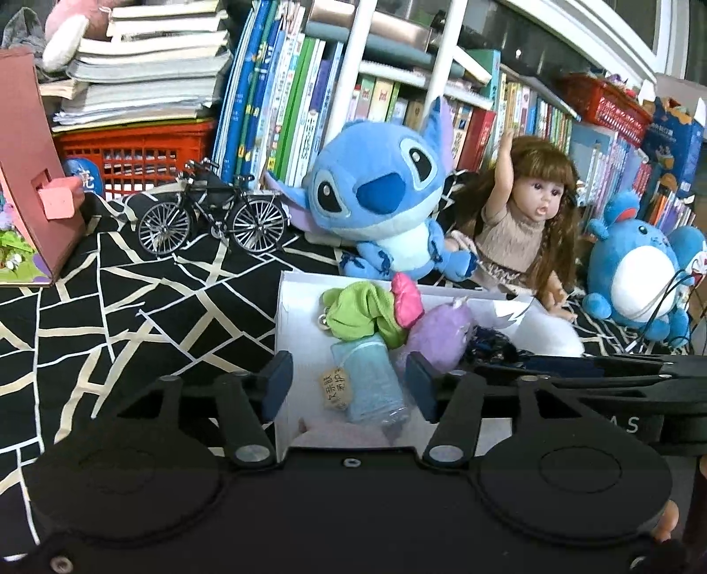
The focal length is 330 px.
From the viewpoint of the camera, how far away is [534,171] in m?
0.339

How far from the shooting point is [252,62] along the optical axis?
30.0 centimetres

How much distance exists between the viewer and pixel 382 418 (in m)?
0.189

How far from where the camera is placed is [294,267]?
0.367 meters

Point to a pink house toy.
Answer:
(31, 176)

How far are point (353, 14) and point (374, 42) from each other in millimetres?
47

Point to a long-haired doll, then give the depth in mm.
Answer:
(530,220), 378 mm

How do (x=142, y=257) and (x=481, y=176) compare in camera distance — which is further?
(x=481, y=176)

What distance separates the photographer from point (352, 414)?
196 mm

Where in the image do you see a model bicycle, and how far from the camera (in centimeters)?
[212,217], 34.7 centimeters

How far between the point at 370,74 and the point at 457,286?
29.2cm

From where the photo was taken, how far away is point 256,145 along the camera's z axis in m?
0.357

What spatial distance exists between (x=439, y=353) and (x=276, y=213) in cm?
25.3

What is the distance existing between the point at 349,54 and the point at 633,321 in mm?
595

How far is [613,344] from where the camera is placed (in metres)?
0.370

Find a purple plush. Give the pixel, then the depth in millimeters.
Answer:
(437,335), 211 millimeters

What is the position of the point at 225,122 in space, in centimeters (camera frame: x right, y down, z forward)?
(-14.7, -18.2, 33.4)

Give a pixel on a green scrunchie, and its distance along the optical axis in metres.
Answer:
[358,309], 0.248 metres

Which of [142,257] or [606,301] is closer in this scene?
[142,257]

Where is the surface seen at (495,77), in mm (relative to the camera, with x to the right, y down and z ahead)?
(214, -300, 391)

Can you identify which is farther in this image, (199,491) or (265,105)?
(265,105)

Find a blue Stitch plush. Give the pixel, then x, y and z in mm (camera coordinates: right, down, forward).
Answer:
[384,194], at (31, -79, 300)

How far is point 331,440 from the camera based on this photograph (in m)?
0.142
